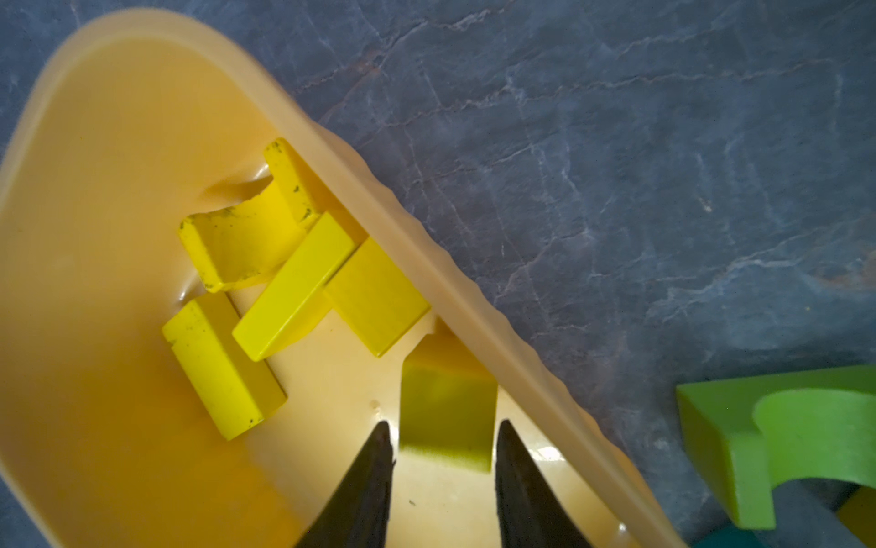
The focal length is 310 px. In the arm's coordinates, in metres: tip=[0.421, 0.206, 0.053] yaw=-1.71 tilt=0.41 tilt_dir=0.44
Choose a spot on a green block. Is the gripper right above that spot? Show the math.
Green block: at (782, 437)
Going straight down, the gripper lands at: (441, 442)
Offset right in the picture ≈ 0.103 m
Offset up in the picture ≈ 0.001 m
Picture right, in the arm's axes = (cos(yaw), sin(yaw)) = (cos(-1.71), sin(-1.71)) = (-0.139, -0.990)
Picture up, in the arm's axes = (-sin(yaw), cos(yaw)) = (0.990, -0.139)
Move = offset right × picture right + offset up × picture up = 0.103 × (-0.139, -0.990) + 0.001 × (0.990, -0.139) = (-0.013, -0.102) m
Goal = tip + move = (0.421, 0.206) + (-0.013, -0.102) = (0.408, 0.104) m
Distance to move = √((-0.013)² + (-0.102)²) = 0.103 m
Lined up (within 0.02 m)? 0.103 ≥ 0.02, so no
